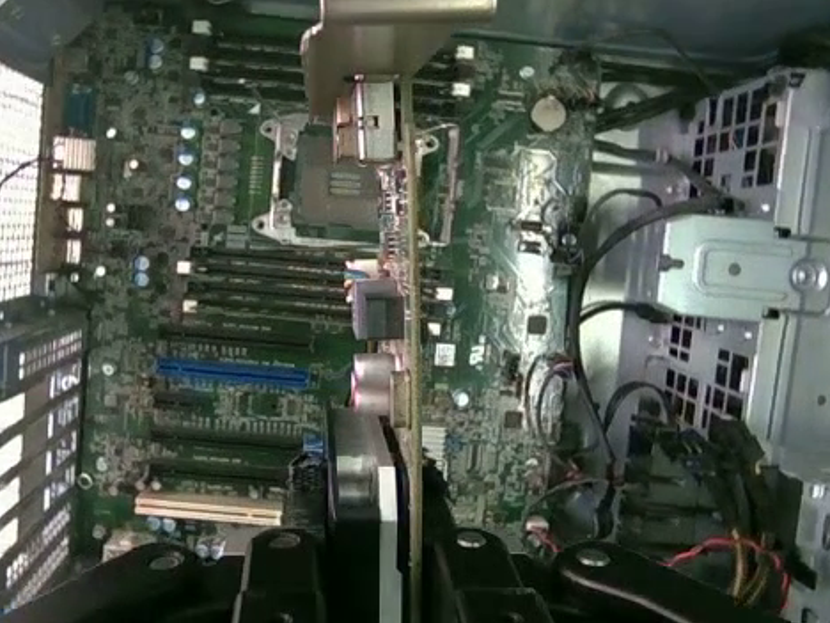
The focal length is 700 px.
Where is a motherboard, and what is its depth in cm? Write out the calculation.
Position in the image: (233, 233)
Endpoints: (73, 278), (564, 287)
Size in the image = √((564 - 73)² + (287 - 278)²) = 491 px
Physical size ≈ 28.7 cm
Depth = focal length × physical size / size in the image = 700 × 28.7 / 491 = 40.9 cm
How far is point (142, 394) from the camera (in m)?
0.41
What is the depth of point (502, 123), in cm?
40.4
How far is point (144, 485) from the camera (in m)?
0.41
